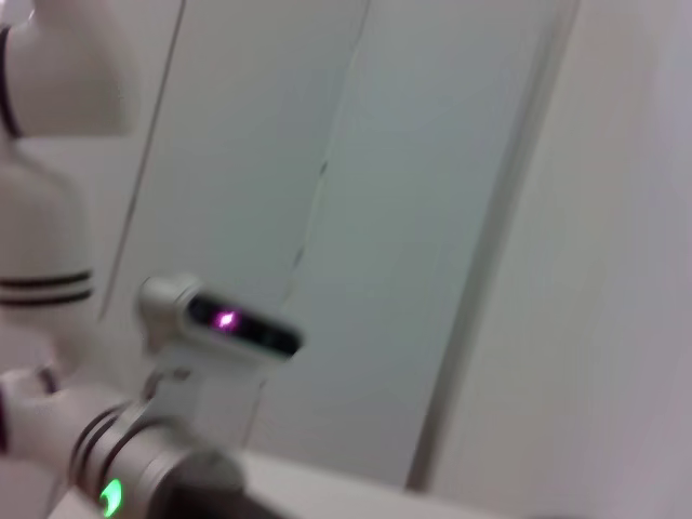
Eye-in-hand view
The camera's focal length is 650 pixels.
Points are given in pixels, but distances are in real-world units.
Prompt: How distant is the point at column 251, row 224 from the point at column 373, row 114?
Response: ~1.1 feet.

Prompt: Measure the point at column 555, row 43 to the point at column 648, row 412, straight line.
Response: ~2.7 feet.

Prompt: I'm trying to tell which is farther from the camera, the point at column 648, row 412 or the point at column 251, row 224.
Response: The point at column 251, row 224.

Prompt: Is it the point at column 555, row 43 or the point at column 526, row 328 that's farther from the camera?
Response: The point at column 555, row 43.

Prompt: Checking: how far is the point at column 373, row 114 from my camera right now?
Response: ~4.4 feet.

